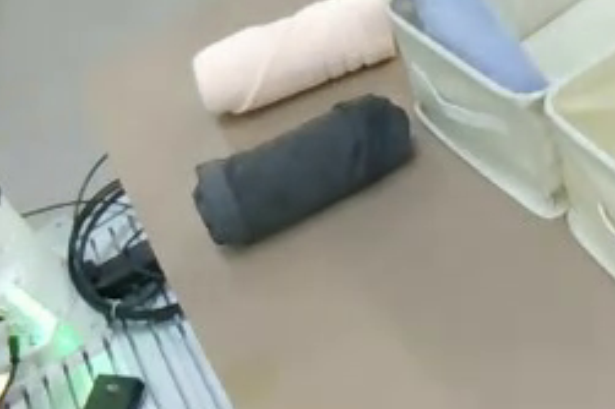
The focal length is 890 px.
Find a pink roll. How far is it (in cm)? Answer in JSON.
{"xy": [253, 67], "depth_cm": 91.0}
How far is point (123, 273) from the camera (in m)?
0.995
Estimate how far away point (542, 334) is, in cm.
68.9
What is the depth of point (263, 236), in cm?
81.0
